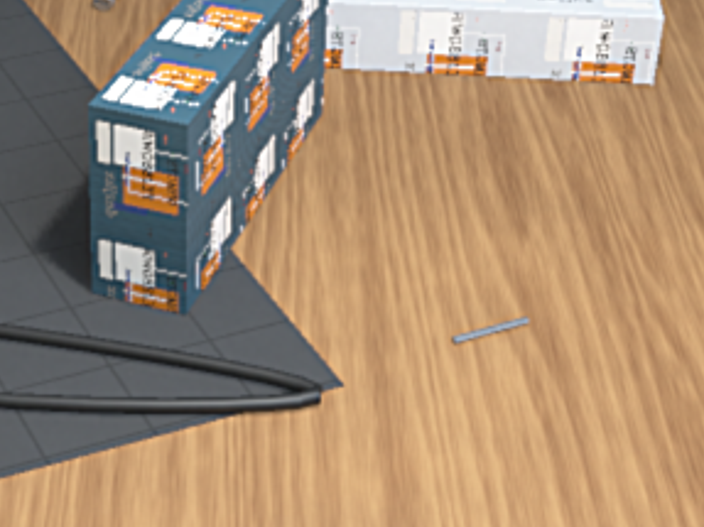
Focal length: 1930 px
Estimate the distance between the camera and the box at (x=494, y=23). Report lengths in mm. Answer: 929 millimeters.
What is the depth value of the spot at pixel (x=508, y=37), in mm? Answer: 933 millimeters.
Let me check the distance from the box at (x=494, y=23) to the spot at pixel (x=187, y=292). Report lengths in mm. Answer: 248 millimeters.
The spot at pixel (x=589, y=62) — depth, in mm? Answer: 939 millimeters.
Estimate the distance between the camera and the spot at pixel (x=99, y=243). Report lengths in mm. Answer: 759 millimeters.
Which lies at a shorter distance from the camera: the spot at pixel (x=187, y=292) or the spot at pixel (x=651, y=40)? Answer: The spot at pixel (x=187, y=292).
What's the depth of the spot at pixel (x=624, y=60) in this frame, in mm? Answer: 938 millimeters.
